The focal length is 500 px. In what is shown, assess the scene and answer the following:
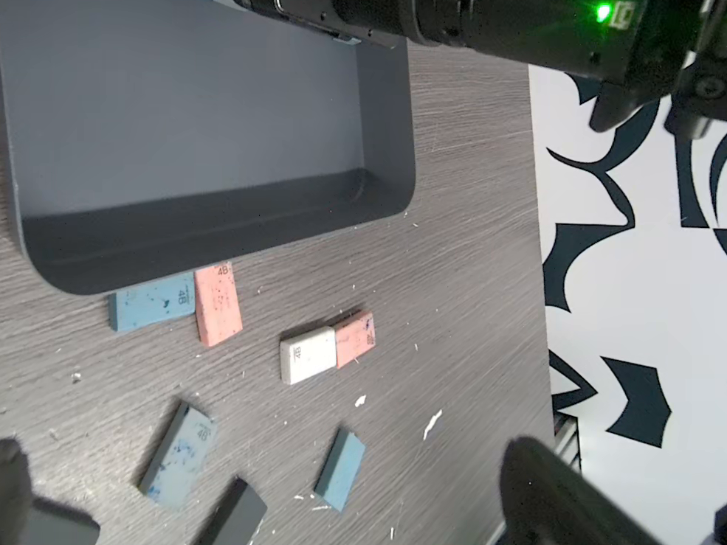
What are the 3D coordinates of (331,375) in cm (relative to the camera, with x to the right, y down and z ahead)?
(-2.7, 6.7, 37.5)

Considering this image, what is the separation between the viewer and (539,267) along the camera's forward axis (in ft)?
2.286

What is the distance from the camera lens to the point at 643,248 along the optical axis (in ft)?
2.298

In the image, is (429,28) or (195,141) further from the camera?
(195,141)

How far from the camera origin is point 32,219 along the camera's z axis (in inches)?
7.52

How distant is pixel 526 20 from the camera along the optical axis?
0.136 metres

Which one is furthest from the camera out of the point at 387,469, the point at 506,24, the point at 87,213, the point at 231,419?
the point at 387,469

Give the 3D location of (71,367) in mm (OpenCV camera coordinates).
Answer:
(-136, 42, 216)

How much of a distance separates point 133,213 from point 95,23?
89 millimetres

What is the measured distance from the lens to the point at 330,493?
0.368 meters

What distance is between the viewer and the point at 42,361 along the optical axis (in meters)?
0.205

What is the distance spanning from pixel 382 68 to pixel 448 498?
14.84 inches

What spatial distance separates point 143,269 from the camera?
222mm

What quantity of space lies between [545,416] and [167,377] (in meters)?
0.581

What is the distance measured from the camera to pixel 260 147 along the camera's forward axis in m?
0.296

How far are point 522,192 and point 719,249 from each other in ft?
0.693

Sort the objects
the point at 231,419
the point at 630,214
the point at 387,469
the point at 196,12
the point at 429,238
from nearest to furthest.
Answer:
the point at 196,12
the point at 231,419
the point at 387,469
the point at 429,238
the point at 630,214

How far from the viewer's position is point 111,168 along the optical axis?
0.715ft

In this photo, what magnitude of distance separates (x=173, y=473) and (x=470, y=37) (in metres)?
0.236

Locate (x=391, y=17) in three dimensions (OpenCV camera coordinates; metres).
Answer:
(0.009, -0.079, 0.159)

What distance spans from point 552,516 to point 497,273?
0.519 metres

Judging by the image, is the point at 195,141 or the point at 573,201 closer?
the point at 195,141

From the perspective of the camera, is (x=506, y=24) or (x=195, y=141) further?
(x=195, y=141)
